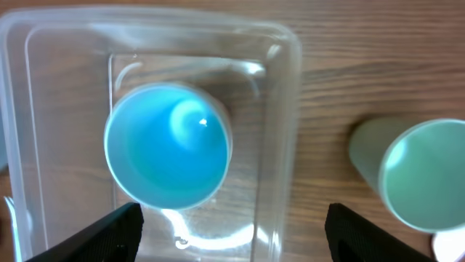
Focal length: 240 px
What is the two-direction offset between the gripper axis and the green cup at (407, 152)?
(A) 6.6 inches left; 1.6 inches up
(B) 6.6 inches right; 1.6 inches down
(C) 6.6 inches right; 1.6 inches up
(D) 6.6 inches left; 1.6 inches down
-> (B)
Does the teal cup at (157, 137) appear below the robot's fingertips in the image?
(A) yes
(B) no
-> (B)
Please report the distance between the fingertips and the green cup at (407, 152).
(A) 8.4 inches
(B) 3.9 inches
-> (A)
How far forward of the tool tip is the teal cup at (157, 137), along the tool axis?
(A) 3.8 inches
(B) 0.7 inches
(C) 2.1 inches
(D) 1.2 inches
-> (A)
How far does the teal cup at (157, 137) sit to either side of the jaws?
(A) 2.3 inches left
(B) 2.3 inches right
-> (A)
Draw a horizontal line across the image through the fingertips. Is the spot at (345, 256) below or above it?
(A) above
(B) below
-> (B)
